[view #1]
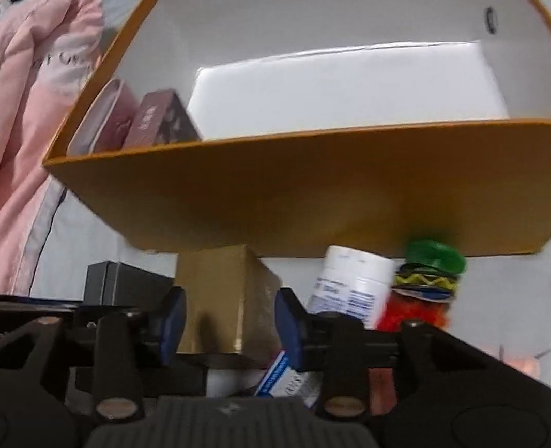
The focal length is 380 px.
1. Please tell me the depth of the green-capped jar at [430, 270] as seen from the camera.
19.6 centimeters.
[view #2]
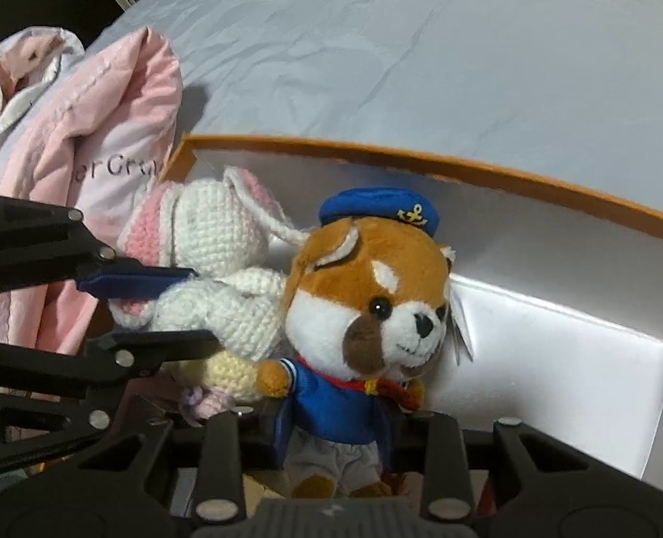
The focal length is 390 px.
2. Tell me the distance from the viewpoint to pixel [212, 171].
22.3 centimeters.
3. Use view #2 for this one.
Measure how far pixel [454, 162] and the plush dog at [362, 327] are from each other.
6.9 centimeters.
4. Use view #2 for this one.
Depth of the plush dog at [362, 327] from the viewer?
12.4 centimeters.
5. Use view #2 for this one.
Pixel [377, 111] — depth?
32.6 centimeters.
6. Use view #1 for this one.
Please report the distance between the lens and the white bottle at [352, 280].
20.6 centimeters.
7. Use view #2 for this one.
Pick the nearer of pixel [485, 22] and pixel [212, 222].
Pixel [212, 222].
